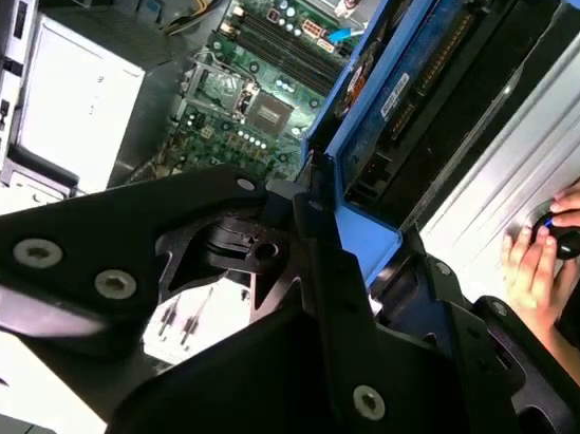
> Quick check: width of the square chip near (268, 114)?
4.2 centimeters.
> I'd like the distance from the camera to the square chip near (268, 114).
47.3 centimeters.
